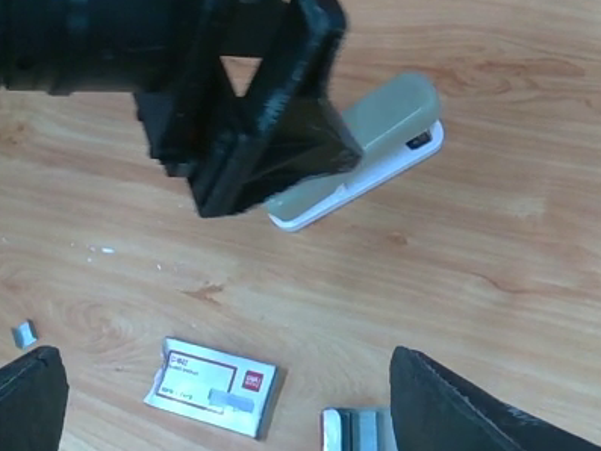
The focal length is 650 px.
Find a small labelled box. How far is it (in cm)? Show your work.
Location: (212, 388)
Edges: (159, 369), (272, 404)
Size in pixels = sqrt((272 - 159)**2 + (404 - 369)**2) = 118 px
Real size ~ 6.7 cm
Distance from the camera = focal length * real size / size in pixels = 650 * 6.7 / 118 = 36.9 cm
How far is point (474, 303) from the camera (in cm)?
33.2
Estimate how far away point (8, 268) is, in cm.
42.9
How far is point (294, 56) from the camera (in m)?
0.200
